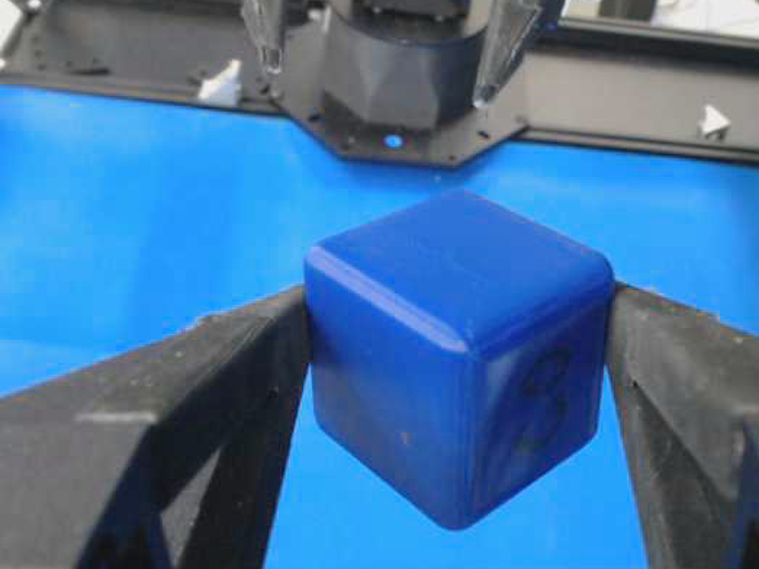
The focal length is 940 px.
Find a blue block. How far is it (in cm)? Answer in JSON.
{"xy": [459, 315], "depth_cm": 13.4}
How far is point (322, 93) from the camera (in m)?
0.714
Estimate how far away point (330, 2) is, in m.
0.680
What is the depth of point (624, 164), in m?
0.721
